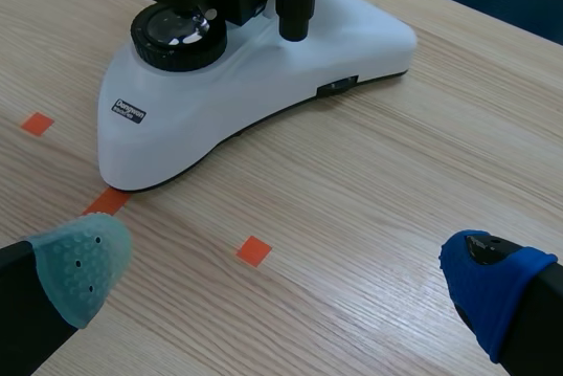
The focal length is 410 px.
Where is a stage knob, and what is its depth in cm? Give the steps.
Pixel: (295, 10)
Edges: (277, 13), (313, 13)
Span in pixels = 313 - 277 = 36 px
Actual span ≈ 2.4 cm
Depth = focal length · actual span / span in pixels = 410 · 2.4 / 36 = 27.3 cm
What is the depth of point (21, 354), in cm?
8.3
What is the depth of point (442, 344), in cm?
28.1
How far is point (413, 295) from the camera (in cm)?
29.5
